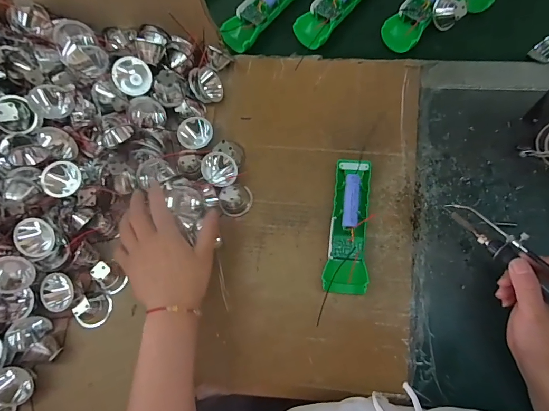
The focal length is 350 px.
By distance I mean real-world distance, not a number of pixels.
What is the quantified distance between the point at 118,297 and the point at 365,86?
40.8cm

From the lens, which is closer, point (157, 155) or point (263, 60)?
point (157, 155)

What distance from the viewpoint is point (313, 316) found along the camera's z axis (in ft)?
1.265

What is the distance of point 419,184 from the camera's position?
415 millimetres

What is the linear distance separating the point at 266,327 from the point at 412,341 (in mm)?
165

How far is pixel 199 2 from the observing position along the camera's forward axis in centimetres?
43.6

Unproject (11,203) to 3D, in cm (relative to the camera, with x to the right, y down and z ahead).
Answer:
(-28.1, -0.1, 40.4)

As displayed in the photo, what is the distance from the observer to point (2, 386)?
385 mm

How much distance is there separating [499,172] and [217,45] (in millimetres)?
396

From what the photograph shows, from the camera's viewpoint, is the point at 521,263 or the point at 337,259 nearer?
the point at 521,263

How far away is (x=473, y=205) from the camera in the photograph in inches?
15.61

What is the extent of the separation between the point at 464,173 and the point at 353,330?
0.233 metres

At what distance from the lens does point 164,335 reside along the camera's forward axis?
0.329 meters

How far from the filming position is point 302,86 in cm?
47.6

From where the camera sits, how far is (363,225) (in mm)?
393

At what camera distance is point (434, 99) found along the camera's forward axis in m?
0.436

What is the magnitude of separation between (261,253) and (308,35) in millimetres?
310

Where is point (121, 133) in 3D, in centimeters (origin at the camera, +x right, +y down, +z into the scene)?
(-18.4, -8.7, 45.1)

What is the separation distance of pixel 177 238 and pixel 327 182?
0.633 ft

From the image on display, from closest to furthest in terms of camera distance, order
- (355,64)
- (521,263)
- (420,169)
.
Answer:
(521,263), (420,169), (355,64)

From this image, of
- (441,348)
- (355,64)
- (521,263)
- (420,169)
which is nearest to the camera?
(521,263)

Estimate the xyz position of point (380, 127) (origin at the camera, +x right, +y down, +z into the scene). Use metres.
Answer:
(0.137, -0.099, 0.441)

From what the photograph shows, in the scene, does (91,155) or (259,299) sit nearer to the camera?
(259,299)
